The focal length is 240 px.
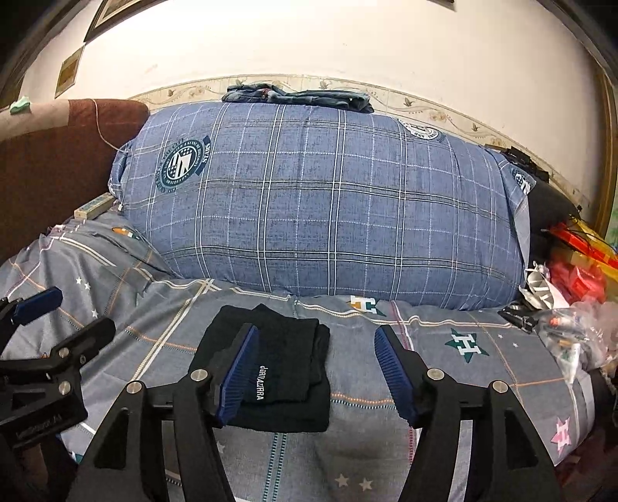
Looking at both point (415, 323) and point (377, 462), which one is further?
point (415, 323)

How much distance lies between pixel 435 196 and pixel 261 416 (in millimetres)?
559

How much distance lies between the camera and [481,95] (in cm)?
57.5

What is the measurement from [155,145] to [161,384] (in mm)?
567

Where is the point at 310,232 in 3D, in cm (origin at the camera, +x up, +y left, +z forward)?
(7.1, 1.0, 50.6)

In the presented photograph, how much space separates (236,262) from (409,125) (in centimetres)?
55.4

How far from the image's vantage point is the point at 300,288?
540mm

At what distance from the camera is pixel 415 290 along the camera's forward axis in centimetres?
53.6

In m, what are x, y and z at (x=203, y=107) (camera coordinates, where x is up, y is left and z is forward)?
(0.423, 0.298, 0.481)

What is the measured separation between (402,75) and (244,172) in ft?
2.136

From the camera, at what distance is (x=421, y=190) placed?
500mm

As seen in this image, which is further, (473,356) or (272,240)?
(272,240)

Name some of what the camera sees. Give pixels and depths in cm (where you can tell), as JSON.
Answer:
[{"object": "brown headboard", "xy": [50, 162]}, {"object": "big blue checked pillow", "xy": [328, 209], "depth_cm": 50.1}]

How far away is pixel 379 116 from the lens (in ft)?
1.669

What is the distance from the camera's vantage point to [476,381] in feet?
0.987

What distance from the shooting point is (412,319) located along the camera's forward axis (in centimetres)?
45.0

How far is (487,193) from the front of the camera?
19.81 inches

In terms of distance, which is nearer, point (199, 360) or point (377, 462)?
point (377, 462)
